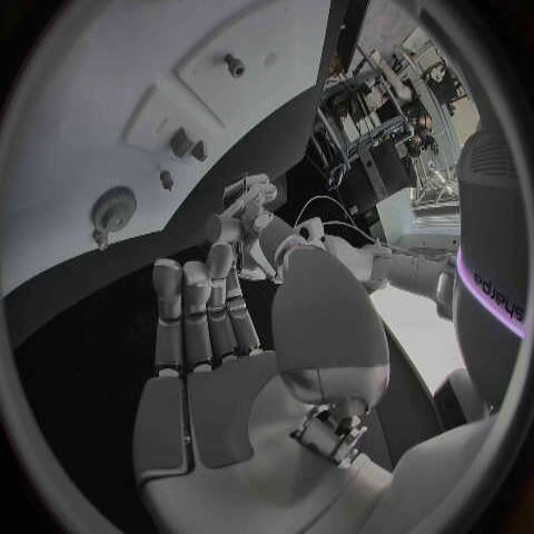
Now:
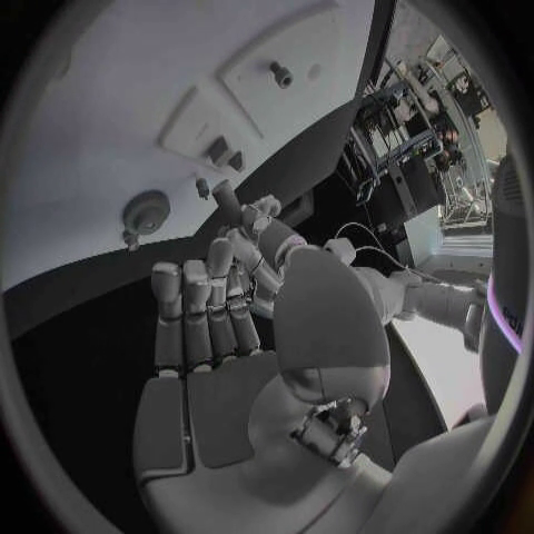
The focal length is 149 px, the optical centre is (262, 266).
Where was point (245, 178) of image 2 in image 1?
[210, 167]
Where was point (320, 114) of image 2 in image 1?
[282, 100]
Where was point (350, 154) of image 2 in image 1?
[323, 140]
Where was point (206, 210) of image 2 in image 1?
[172, 202]
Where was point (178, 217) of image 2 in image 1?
[145, 211]
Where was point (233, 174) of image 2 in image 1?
[196, 163]
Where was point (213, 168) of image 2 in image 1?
[175, 160]
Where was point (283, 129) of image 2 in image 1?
[244, 117]
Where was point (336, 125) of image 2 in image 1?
[299, 112]
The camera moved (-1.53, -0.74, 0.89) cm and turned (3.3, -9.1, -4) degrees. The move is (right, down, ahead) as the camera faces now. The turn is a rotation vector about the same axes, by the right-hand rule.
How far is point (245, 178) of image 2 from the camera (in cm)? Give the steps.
Same point in image 1: (210, 167)
Lens distortion: too large to triangulate
Depth by eye ≈ 25.1 cm
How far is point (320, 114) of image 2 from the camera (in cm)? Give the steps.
Same point in image 1: (282, 100)
Lens distortion: too large to triangulate
Depth by eye ≈ 17.6 cm
